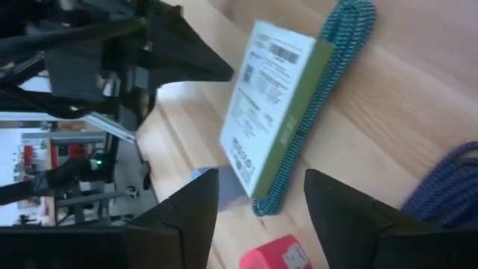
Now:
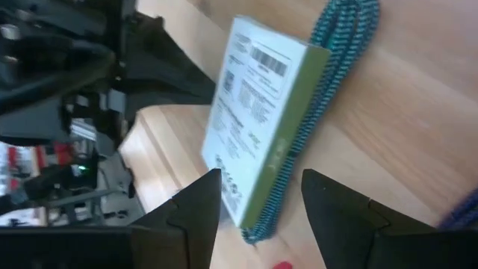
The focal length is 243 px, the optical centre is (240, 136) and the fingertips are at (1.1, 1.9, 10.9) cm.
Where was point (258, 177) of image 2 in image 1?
[270, 151]
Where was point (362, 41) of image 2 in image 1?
[361, 38]
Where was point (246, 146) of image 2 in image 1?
[261, 125]
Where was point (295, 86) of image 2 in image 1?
[304, 72]
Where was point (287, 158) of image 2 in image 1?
[296, 136]
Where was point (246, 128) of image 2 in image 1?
[262, 111]
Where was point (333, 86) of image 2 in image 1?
[336, 75]
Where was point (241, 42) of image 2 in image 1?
[261, 40]
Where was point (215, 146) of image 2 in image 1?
[233, 130]
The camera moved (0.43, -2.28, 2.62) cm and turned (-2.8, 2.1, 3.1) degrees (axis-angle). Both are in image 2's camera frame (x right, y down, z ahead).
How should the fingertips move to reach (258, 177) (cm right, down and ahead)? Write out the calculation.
Match in image 1: (270, 151)
Lens distortion: small
Without the rotation = (270, 151) rotated by (2.8, -2.1, -3.1) degrees = (261, 138)
Parallax in y = 138 - 177 = -39 px
Pixels from centre = 138 - 136 = 2 px
Depth = (focal length * move down - pixels from centre * move ahead) / parallax = (243 * (-2.28) - 2 * 2.62) / (-39) = (-554.04 - 5.24) / (-39) = -559.28 / (-39) = 14.3 cm
Right of the camera = (x - centre x) * depth / focal length = (258 - 240) * 14.3 / 243 = 1.1 cm
Down from the camera = (y - centre y) * depth / focal length = (177 - 136) * 14.3 / 243 = 2.4 cm
From the fingertips = (right, down, depth) - fingertips = (1.1, 2.4, 14.3) - (1.1, 1.9, 10.9) = (0.0, 0.5, 3.4) cm
Between the fingers? no
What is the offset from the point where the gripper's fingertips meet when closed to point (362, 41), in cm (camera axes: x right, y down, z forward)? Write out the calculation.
Match in image 1: (361, 38)
Lens distortion: small
Without the rotation = (361, 38) rotated by (2.8, -2.1, -3.1) degrees = (347, 19)
Parallax in y = 19 - 41 = -22 px
Pixels from centre = 19 - 136 = -117 px
Depth = (focal length * move down - pixels from centre * move ahead) / parallax = (243 * (-2.28) - (-117) * 2.62) / (-22) = (-554.04 - (-306.54)) / (-22) = -247.5 / (-22) = 11.2 cm
Right of the camera = (x - centre x) * depth / focal length = (362 - 240) * 11.2 / 243 = 5.6 cm
Down from the camera = (y - centre y) * depth / focal length = (41 - 136) * 11.2 / 243 = -4.4 cm
From the fingertips = (right, down, depth) - fingertips = (5.6, -4.4, 11.2) - (1.1, 1.9, 10.9) = (4.5, -6.3, 0.3) cm
Between the fingers? no
